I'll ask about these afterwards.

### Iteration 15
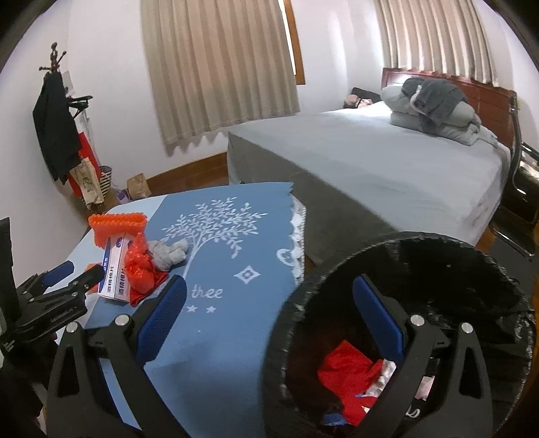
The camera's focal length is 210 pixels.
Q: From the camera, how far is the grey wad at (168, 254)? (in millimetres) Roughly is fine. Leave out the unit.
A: 273
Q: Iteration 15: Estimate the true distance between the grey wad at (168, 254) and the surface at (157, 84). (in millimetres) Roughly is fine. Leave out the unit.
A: 2040
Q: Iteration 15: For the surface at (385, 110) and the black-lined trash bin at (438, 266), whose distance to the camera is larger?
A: surface at (385, 110)

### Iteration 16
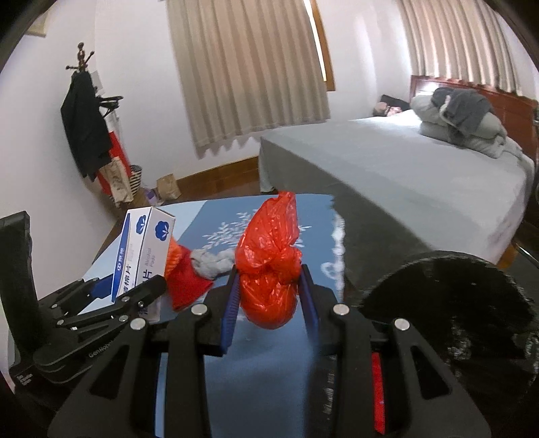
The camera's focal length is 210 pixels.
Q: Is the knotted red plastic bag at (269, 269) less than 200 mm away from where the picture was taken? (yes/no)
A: Yes.
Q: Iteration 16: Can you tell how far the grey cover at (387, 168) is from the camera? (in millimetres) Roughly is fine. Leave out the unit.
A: 651
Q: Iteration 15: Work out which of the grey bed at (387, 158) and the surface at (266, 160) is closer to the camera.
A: grey bed at (387, 158)
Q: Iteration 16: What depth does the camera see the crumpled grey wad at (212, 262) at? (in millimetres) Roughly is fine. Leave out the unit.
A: 294
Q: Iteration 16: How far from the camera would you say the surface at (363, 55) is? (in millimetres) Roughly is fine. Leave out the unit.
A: 1873
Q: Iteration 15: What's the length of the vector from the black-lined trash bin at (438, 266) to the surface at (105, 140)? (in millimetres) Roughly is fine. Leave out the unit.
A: 2477
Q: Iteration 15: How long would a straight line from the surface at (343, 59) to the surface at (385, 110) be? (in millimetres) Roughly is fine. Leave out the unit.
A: 1171
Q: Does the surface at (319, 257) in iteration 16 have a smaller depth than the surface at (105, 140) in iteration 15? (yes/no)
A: Yes.
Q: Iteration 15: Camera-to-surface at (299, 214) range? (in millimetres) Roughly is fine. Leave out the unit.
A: 386
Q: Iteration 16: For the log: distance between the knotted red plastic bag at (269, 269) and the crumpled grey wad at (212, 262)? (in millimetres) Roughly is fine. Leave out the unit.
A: 206
